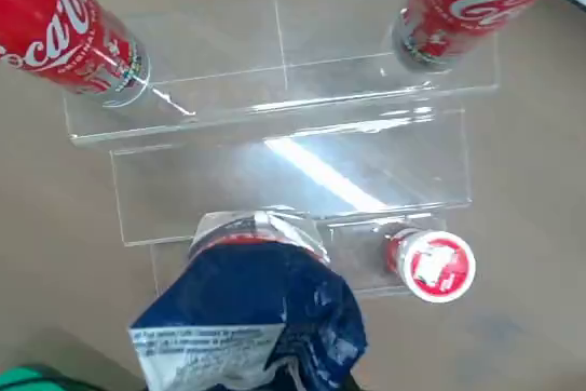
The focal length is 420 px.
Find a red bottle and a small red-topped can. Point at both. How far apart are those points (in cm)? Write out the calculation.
Red bottle: at (462, 0), depth ≈ 17.5 cm
Small red-topped can: at (433, 261), depth ≈ 31.9 cm
Gap in the image plane ≈ 12.9 cm
Depth gap = 31.9 - 17.5 = 14.4 cm
Distance = √(gap in the image plane² + depth gap²) = √(12.9² + 14.4²) = 19.3 cm
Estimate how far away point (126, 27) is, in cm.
25.1
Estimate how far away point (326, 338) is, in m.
0.097
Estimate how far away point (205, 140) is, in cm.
42.6
